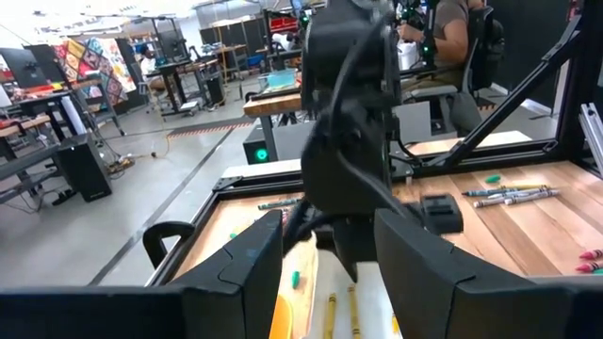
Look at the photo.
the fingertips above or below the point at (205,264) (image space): above
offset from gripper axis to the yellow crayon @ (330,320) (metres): 0.021 right, then 0.237 down
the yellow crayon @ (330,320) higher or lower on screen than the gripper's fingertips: lower
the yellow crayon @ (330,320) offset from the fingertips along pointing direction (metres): 0.185
